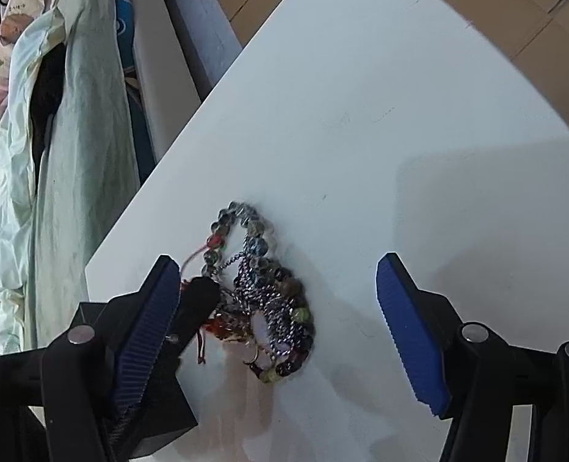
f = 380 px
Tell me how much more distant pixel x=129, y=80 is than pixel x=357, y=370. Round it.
About 60 cm further away.

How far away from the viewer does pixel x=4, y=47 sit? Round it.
About 128 cm.

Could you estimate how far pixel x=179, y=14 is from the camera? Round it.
About 125 cm.

